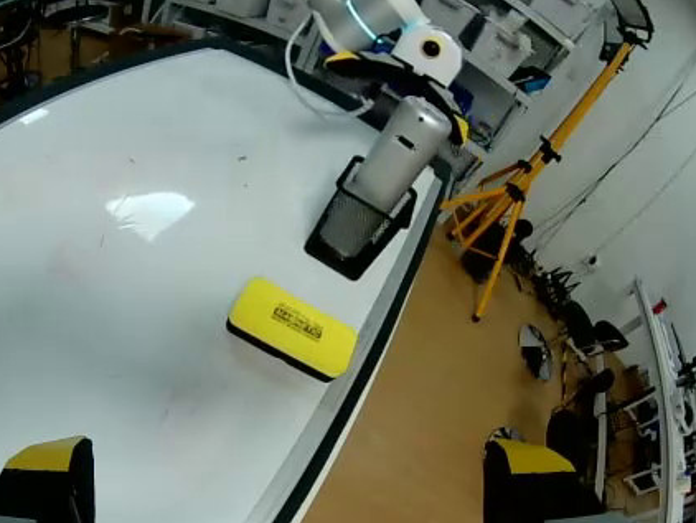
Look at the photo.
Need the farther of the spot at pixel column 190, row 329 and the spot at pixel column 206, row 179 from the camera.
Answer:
The spot at pixel column 206, row 179
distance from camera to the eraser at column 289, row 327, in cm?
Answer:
28.6cm
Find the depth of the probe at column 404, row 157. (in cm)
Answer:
30.4cm
